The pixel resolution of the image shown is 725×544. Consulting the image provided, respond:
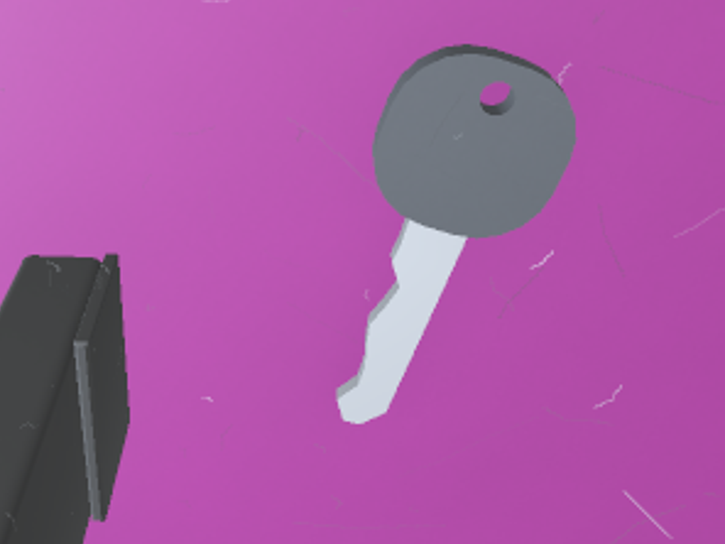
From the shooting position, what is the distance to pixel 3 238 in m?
0.12

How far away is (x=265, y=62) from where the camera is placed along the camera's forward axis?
111mm

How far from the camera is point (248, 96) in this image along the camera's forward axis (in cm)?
11.3

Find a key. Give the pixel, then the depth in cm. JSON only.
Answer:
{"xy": [454, 189], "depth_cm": 11.7}

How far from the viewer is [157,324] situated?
0.422 feet

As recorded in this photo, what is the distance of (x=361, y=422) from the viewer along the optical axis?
0.14 meters

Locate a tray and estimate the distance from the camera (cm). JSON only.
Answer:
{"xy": [192, 79], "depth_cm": 11.2}
